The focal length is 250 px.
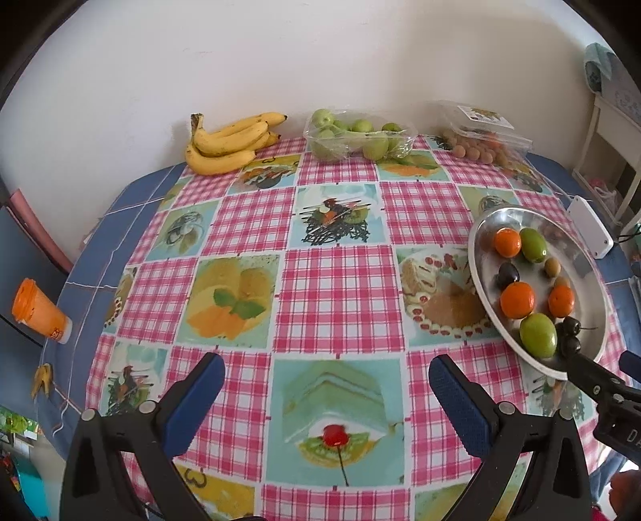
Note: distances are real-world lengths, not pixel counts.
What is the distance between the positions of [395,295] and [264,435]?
0.184m

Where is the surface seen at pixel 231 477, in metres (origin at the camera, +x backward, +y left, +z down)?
(-0.157, 0.083, 0.174)

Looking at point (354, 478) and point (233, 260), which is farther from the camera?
point (233, 260)

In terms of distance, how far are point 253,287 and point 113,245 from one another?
38.0 centimetres

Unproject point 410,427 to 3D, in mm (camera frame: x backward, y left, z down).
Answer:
(-172, -72, 122)

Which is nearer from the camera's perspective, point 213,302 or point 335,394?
point 335,394

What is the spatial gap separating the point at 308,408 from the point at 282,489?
0.080m

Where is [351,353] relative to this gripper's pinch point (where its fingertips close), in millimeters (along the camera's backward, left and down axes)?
(-87, -25, 30)

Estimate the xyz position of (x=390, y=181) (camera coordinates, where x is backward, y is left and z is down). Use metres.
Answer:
(-0.344, -0.101, -0.153)

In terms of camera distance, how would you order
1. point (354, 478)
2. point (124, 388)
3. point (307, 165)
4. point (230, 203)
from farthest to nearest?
point (307, 165), point (230, 203), point (124, 388), point (354, 478)

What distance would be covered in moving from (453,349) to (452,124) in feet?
1.238

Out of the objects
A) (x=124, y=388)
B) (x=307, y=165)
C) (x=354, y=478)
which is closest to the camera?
(x=354, y=478)

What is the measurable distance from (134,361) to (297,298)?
8.98 inches

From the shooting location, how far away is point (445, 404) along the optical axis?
0.086 meters

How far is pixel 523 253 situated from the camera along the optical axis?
0.817 ft

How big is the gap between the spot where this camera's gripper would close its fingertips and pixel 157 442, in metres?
0.097

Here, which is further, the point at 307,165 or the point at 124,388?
the point at 307,165

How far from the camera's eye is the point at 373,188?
1.110 ft

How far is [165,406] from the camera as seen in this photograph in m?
0.063

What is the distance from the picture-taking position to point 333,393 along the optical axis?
19.8 cm

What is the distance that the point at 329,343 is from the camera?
0.737ft

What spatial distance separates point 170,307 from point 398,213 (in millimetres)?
320

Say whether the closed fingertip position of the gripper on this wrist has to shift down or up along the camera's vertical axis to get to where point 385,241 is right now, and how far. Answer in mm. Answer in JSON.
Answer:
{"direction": "up", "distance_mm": 83}

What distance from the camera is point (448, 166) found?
0.359 metres

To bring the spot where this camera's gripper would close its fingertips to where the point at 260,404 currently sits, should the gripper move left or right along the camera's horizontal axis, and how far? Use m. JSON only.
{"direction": "left", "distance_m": 0.057}

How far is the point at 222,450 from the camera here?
17.3 centimetres

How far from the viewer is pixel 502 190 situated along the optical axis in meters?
0.316
